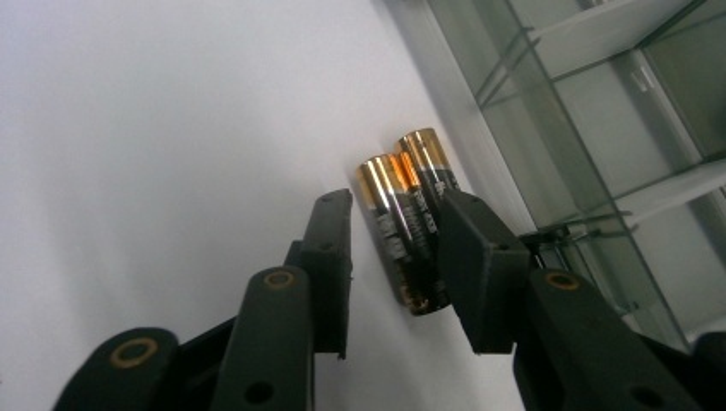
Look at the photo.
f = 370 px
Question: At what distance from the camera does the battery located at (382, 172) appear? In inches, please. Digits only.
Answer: 4.5

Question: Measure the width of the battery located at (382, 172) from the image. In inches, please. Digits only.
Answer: 0.4

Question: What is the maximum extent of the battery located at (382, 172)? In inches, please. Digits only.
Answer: 1.9

